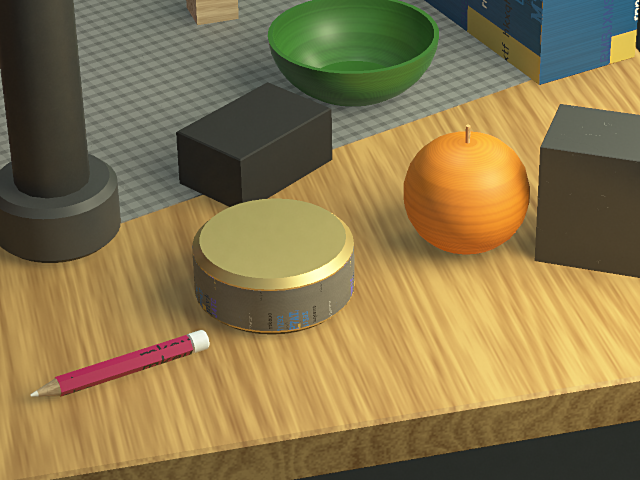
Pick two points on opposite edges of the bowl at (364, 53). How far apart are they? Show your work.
Actual size ≈ 9.9 cm
Edge pixels: (271, 53), (434, 53)
Size in pixels = 434 − 271 = 163 px
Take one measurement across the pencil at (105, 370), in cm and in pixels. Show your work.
Actual size ≈ 9.5 cm
Edge pixels: (30, 395), (207, 338)
Size in pixels = √((207 − 30)² + (395 − 338)²) = 186 px
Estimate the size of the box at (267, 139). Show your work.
Actual size ≈ 9.5 cm
Edge pixels: (184, 185), (328, 107)
Size in pixels = √((328 − 184)² + (185 − 107)²) = 164 px
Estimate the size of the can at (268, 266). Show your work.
Actual size ≈ 8.3 cm
Edge pixels: (193, 266), (353, 266)
Size in pixels = 353 − 193 = 160 px
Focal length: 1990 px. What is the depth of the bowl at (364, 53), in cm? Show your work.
Distance = focal length × actual size / size in pixels = 1990 × 9.9 / 163 = 120.9 cm
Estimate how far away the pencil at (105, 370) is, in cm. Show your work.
Distance = focal length × actual size / size in pixels = 1990 × 9.5 / 186 = 101.6 cm
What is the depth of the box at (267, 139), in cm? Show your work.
Distance = focal length × actual size / size in pixels = 1990 × 9.5 / 164 = 115.3 cm
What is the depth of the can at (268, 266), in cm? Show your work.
Distance = focal length × actual size / size in pixels = 1990 × 8.3 / 160 = 103.2 cm
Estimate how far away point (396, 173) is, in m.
1.16
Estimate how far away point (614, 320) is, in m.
1.04
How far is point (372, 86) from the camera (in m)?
1.19
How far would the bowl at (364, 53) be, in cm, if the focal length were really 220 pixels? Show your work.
Distance = focal length × actual size / size in pixels = 220 × 9.9 / 163 = 13.4 cm
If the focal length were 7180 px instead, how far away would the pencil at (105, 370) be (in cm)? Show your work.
Distance = focal length × actual size / size in pixels = 7180 × 9.5 / 186 = 366.7 cm
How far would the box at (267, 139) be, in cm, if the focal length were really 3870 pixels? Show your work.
Distance = focal length × actual size / size in pixels = 3870 × 9.5 / 164 = 224.2 cm
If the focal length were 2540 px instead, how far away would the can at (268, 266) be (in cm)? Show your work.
Distance = focal length × actual size / size in pixels = 2540 × 8.3 / 160 = 131.8 cm
